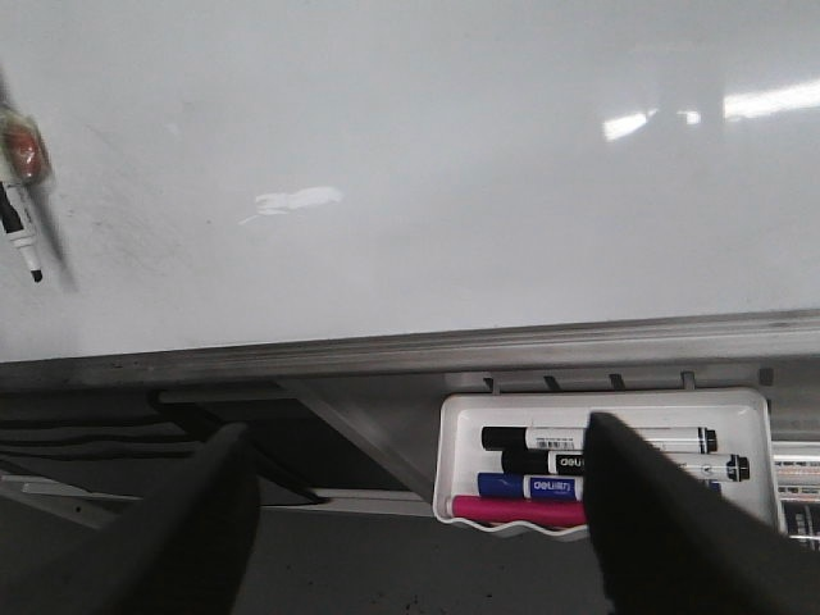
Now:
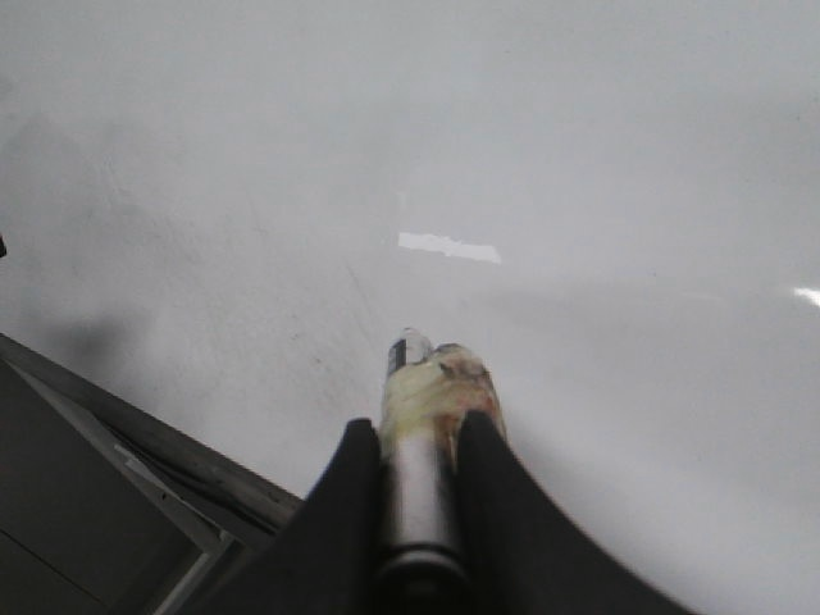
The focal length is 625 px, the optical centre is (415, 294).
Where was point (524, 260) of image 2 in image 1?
[212, 40]
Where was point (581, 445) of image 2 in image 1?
[314, 173]
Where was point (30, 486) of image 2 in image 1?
out of view
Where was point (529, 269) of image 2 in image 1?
[219, 46]
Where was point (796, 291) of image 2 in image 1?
out of view
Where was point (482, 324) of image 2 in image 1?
[206, 115]
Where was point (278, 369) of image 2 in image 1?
[66, 253]
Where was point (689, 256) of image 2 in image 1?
out of view
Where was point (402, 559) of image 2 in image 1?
moved
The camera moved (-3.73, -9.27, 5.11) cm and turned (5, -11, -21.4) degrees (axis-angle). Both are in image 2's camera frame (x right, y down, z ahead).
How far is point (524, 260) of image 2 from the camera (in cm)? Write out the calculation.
Same point in image 1: (212, 40)
Lens distortion: small
Corrected for the turn = (212, 40) rotated by (-5, 11, 21.4) degrees = (429, 75)
Disparity in y = 75 - 260 = -185 px
Pixels from centre = 75 - 294 = -219 px
Depth = (focal length · move down - pixels from centre · move ahead) / disparity = (625 · (-9.27) - (-219) · 5.11) / (-185) = (-5793.75 - (-1119.09)) / (-185) = -4674.66 / (-185) = 25.3 cm
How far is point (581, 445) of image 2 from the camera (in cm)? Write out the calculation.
Same point in image 1: (314, 173)
Lens distortion: small
Corrected for the turn = (314, 173) rotated by (-5, 11, 21.4) degrees = (473, 222)
Disparity in y = 222 - 445 = -223 px
Pixels from centre = 222 - 294 = -72 px
Depth = (focal length · move down - pixels from centre · move ahead) / disparity = (625 · (-9.27) - (-72) · 5.11) / (-223) = (-5793.75 - (-367.92)) / (-223) = -5425.83 / (-223) = 24.3 cm
